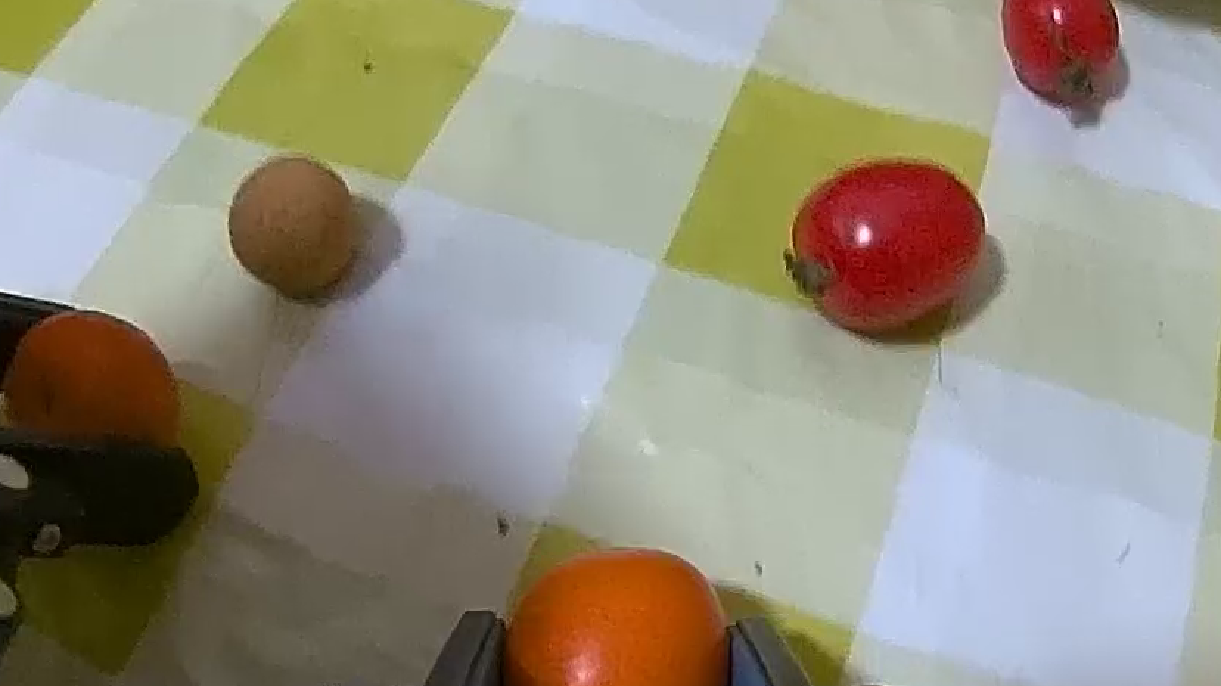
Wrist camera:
Q1. would the round red tomato at pixel (882, 245) be more than 2 centimetres across
A1. Yes.

Q2. At what distance from the camera does the smoother orange at pixel (612, 651) appear in cm?
A2. Around 13 centimetres.

Q3. Give me the depth of the round red tomato at pixel (882, 245). Give it in cm.
A3. Around 19 centimetres.

